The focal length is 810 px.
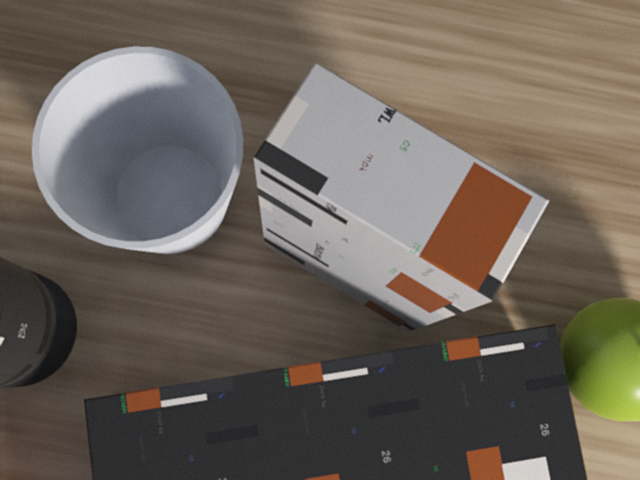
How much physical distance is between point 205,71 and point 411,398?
0.17 m

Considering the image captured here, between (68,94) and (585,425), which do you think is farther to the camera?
(585,425)

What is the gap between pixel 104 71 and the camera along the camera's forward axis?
35.3 cm

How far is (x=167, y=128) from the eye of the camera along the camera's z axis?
16.43 inches

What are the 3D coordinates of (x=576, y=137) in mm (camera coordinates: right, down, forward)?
(144, -58, 453)

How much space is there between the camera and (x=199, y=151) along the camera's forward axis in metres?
0.43

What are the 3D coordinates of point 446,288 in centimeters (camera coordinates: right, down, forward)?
(4.4, 1.7, 27.9)

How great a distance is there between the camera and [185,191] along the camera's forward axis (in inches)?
17.07

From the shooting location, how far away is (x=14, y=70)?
445 mm

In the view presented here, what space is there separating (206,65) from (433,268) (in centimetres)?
23.9

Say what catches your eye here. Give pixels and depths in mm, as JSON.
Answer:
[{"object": "cup", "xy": [139, 150], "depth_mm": 432}]

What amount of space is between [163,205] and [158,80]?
3.30 inches

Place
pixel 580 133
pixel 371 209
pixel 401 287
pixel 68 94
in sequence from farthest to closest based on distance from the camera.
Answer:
pixel 580 133
pixel 68 94
pixel 401 287
pixel 371 209

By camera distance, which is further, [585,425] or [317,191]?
[585,425]

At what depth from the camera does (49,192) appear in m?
0.33

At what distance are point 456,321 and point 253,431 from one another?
135 mm

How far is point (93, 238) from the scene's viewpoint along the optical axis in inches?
13.07

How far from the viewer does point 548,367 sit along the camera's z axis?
36.7 cm
